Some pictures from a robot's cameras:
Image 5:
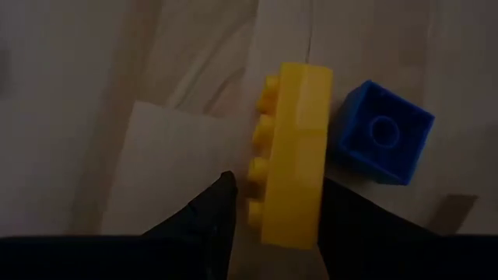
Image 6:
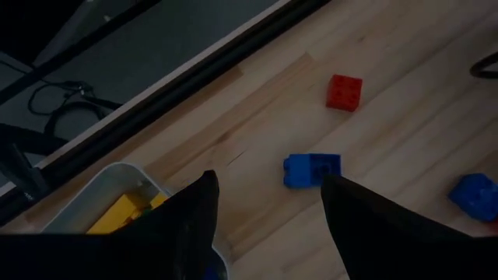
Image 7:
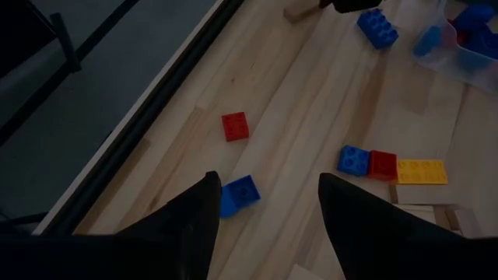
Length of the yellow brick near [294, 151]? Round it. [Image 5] 6 centimeters or so.
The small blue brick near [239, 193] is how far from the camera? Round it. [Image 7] Estimated at 30 centimeters.
